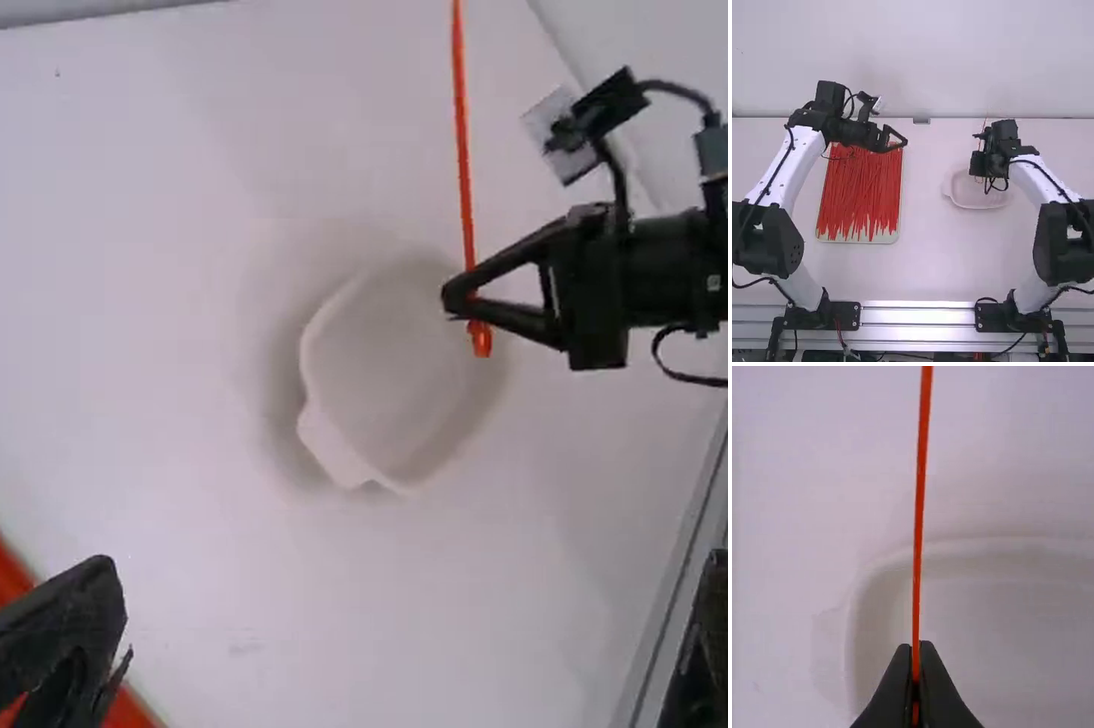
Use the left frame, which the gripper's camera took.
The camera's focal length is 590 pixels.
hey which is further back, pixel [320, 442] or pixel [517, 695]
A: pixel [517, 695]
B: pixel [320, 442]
A
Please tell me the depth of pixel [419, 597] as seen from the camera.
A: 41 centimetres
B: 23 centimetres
A
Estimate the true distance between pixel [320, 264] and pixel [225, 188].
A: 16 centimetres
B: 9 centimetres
B
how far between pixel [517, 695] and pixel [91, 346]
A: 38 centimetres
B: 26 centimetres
A
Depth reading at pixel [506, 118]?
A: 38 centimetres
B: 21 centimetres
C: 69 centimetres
C
